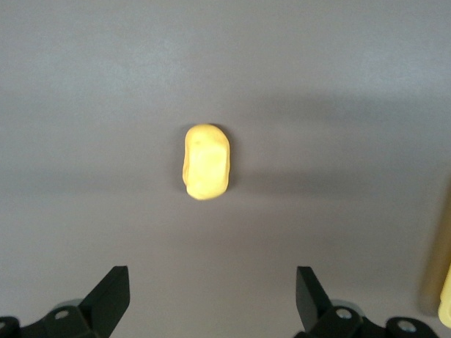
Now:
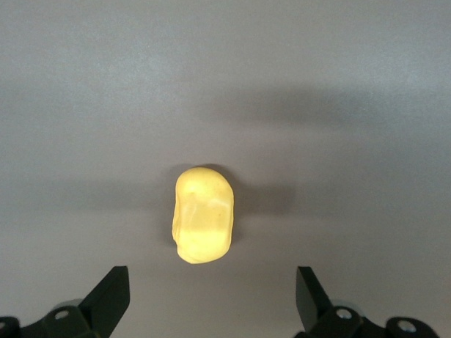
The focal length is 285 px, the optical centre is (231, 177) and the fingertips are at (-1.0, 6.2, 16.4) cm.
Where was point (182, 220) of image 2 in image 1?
[190, 162]
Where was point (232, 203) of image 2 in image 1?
[228, 149]
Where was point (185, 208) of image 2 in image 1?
[193, 153]
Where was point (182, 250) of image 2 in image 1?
[190, 187]
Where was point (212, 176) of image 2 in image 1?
[213, 129]
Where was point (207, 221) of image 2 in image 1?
[209, 163]
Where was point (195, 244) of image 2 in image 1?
[200, 181]
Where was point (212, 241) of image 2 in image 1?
[213, 178]
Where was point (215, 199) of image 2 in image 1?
[215, 146]
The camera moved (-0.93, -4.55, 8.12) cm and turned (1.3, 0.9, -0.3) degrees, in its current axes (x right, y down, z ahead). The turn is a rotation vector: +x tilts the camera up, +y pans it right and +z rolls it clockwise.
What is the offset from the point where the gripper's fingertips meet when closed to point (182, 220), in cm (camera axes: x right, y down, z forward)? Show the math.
Same point in image 1: (190, 162)
Lens distortion: small
Without the rotation = (190, 162) rotated by (-1.3, -0.9, 0.3) degrees = (186, 168)
Disparity in y = 168 - 220 = -52 px
Pixels from centre = 168 - 177 = -9 px
Depth = (focal length · move down - pixels from centre · move ahead) / disparity = (285 · (-4.55) - (-9) · 8.12) / (-52) = (-1296.75 - (-73.08)) / (-52) = -1223.67 / (-52) = 23.5 cm
Right of the camera = (x - centre x) · depth / focal length = (182 - 231) · 23.5 / 285 = -4.0 cm
Down from the camera = (y - centre y) · depth / focal length = (220 - 177) · 23.5 / 285 = 3.5 cm
Offset = (right, down, depth) - fingertips = (-4.0, 3.5, 23.5) - (-1.0, 6.2, 16.4) = (-3.0, -2.7, 7.1) cm
Between the fingers? no
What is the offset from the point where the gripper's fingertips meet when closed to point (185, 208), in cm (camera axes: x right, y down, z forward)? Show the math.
Same point in image 1: (193, 153)
Lens distortion: small
Without the rotation = (193, 153) rotated by (-1.3, -0.9, 0.3) degrees = (189, 159)
Disparity in y = 159 - 208 = -49 px
Pixels from centre = 159 - 177 = -18 px
Depth = (focal length · move down - pixels from centre · move ahead) / disparity = (285 · (-4.55) - (-18) · 8.12) / (-49) = (-1296.75 - (-146.16)) / (-49) = -1150.59 / (-49) = 23.5 cm
Right of the camera = (x - centre x) · depth / focal length = (185 - 231) · 23.5 / 285 = -3.8 cm
Down from the camera = (y - centre y) · depth / focal length = (208 - 177) · 23.5 / 285 = 2.6 cm
Offset = (right, down, depth) - fingertips = (-3.8, 2.6, 23.5) - (-1.0, 6.2, 16.4) = (-2.8, -3.6, 7.1) cm
Between the fingers? no
